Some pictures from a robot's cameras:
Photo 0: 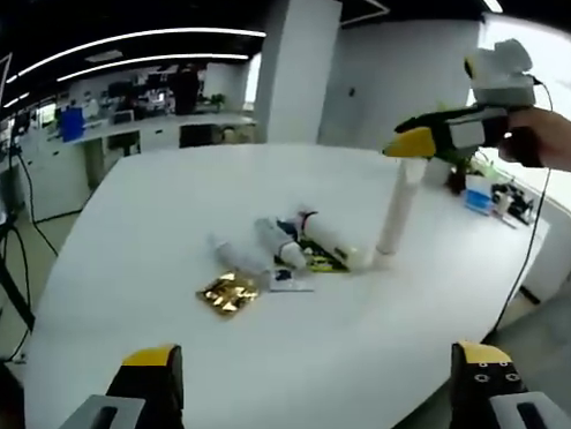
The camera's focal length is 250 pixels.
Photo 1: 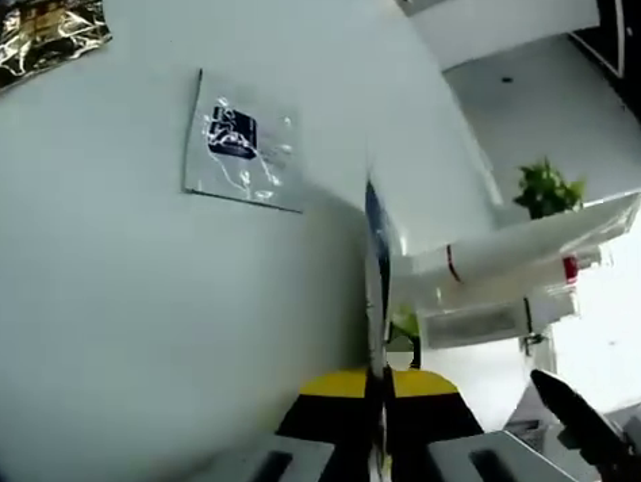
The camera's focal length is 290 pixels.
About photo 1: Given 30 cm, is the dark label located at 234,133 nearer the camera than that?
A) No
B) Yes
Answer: B
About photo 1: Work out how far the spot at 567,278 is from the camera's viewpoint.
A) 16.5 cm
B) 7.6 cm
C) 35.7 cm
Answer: A
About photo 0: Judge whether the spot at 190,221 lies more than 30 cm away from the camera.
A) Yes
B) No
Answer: A
